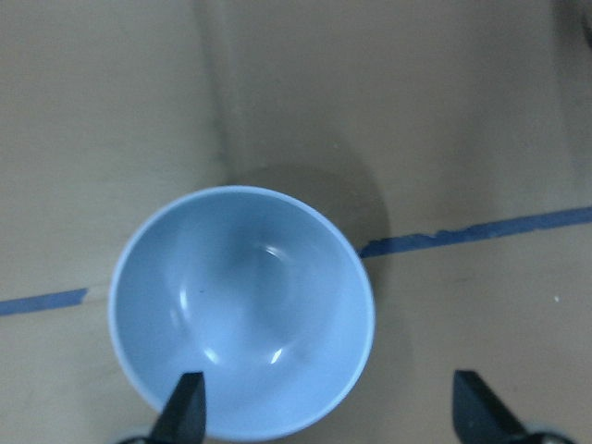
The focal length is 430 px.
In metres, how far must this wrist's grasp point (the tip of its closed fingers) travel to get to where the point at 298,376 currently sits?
0.093

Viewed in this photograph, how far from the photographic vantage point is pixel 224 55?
251mm

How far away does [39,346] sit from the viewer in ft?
0.913

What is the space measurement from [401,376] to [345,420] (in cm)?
4.8

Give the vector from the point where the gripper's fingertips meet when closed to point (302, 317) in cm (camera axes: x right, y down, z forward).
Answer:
(-1.1, 0.0, 9.8)

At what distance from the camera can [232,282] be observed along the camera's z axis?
0.263 m

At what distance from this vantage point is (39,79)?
25.4 cm

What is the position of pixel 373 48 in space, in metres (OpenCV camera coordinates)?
(0.043, -0.101, 0.249)

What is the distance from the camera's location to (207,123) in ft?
0.841

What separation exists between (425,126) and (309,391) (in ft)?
0.547

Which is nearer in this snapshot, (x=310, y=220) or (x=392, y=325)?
(x=310, y=220)

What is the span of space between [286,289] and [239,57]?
0.141 metres

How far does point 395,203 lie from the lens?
26.1 centimetres

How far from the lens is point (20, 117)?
0.844 ft

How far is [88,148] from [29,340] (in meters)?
0.133

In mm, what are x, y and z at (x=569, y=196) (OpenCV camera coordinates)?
(164, -15, 259)

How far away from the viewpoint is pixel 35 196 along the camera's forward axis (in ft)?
0.866

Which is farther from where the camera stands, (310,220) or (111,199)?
(111,199)

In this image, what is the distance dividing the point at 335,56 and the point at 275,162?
2.78 inches

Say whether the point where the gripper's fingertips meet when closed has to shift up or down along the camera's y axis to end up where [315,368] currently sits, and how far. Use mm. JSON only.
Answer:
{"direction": "down", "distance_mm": 25}

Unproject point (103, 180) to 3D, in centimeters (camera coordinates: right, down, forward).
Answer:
(-12.1, -2.5, 26.2)

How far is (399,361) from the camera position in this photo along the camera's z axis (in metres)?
0.276

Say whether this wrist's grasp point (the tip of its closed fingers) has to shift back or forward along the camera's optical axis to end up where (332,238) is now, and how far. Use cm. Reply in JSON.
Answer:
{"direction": "forward", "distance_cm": 5.0}

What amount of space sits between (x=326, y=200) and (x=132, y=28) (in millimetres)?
152
